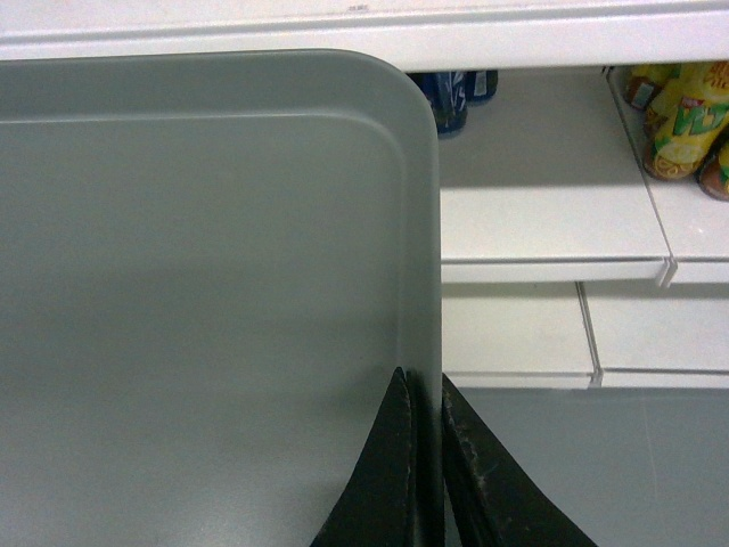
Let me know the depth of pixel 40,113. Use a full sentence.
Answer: The distance from the camera to pixel 40,113 is 15.1 centimeters.
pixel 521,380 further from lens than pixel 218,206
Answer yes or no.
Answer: yes
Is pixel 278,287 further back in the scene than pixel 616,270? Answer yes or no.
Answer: no
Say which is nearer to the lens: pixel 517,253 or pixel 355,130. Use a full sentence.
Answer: Looking at pixel 517,253 and pixel 355,130, the camera sits closer to pixel 355,130.
